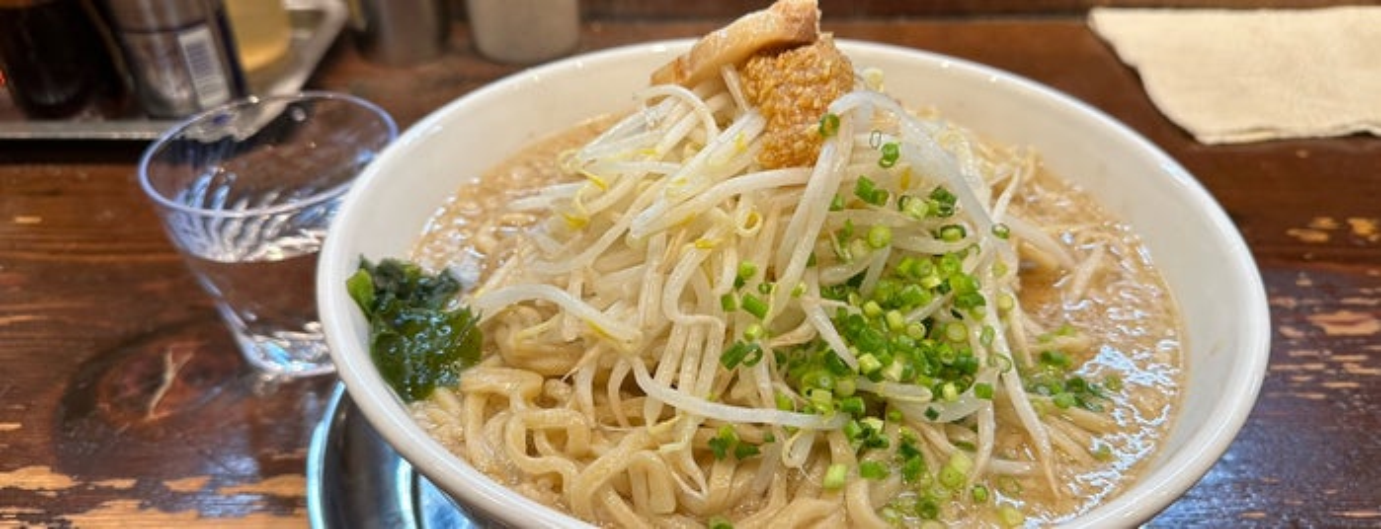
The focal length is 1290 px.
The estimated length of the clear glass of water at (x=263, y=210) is 3.2 inches.
